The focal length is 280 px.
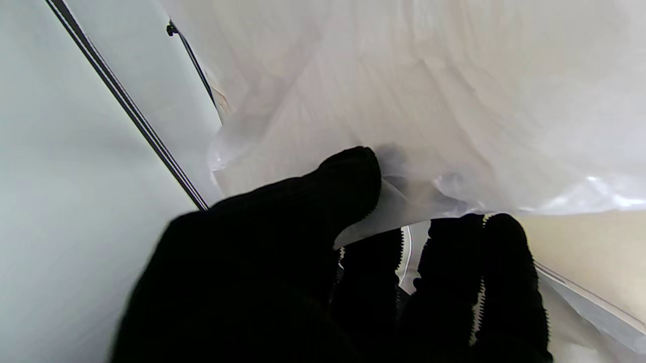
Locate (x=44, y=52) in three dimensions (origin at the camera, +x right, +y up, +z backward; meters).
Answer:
(-0.810, 0.381, -0.775)

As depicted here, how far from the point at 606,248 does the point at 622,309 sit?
0.06 metres

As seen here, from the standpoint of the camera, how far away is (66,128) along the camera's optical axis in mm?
900

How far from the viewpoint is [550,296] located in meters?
0.24

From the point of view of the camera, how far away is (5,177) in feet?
2.69

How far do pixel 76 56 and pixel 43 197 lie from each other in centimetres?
48.6

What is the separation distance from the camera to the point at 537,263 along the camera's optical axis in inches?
9.21

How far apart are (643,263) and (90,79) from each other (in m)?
1.28

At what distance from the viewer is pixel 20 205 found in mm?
873

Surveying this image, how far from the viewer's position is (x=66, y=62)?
0.82 metres

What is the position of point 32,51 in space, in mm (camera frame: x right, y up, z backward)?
(-824, 374, -753)

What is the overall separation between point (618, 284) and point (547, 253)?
1.77 inches

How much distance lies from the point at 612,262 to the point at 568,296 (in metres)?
0.05

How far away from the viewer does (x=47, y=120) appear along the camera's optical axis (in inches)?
33.39

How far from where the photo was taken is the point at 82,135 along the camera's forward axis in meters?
0.94

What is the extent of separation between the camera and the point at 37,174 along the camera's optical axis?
881 millimetres

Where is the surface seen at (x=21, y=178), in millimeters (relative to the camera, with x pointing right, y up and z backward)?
(-961, 20, -853)
